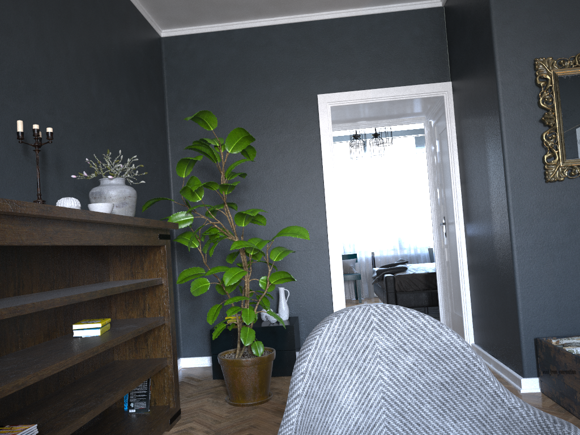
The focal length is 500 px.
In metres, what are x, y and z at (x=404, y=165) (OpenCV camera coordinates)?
(2.00, -1.06, 8.78)

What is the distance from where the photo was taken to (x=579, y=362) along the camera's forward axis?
248cm

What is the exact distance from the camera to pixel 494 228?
3.40 m

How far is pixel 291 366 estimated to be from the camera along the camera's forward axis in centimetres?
379

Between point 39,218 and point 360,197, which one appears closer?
point 39,218

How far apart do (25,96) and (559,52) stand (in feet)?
10.0

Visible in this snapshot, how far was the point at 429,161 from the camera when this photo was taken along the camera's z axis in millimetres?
5192

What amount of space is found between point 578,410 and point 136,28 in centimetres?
389

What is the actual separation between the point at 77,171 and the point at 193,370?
2.09 metres

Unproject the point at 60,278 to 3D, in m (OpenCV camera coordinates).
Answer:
(-1.14, 0.26, 2.50)

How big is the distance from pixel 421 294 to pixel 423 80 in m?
2.66

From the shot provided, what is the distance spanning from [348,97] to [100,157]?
217cm

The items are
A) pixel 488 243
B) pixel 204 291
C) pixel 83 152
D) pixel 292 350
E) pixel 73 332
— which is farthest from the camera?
pixel 292 350

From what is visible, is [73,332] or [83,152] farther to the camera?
[83,152]

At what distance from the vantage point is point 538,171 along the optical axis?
310 centimetres

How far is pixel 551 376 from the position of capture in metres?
2.84

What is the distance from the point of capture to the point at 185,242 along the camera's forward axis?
354 centimetres

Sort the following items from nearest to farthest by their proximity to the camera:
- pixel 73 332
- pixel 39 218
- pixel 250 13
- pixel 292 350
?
pixel 39 218 → pixel 73 332 → pixel 292 350 → pixel 250 13

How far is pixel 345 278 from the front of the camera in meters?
8.18

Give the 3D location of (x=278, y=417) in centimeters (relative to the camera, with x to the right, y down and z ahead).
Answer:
(-6, 111, 290)

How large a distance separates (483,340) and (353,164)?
211 inches

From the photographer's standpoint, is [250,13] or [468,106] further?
[250,13]

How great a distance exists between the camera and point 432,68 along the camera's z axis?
14.1 feet
